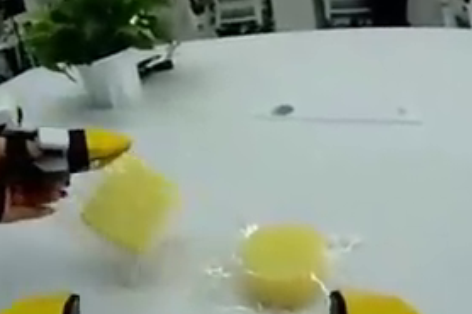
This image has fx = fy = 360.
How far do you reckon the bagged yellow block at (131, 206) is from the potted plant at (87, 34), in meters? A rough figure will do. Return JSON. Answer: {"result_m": 0.50}
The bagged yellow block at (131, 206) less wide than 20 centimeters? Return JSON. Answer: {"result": true}
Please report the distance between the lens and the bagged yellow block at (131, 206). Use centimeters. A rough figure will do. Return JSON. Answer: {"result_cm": 35}
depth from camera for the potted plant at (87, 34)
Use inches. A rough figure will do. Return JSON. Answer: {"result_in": 28}
